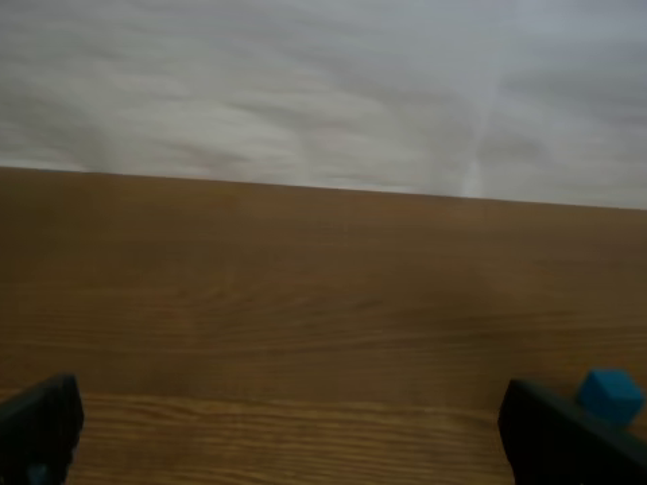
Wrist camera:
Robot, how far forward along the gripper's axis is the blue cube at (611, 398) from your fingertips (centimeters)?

16.2 centimeters

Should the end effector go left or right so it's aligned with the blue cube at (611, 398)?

Right

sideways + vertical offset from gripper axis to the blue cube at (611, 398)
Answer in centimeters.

Right 21.4 centimeters; down 15.4 centimeters

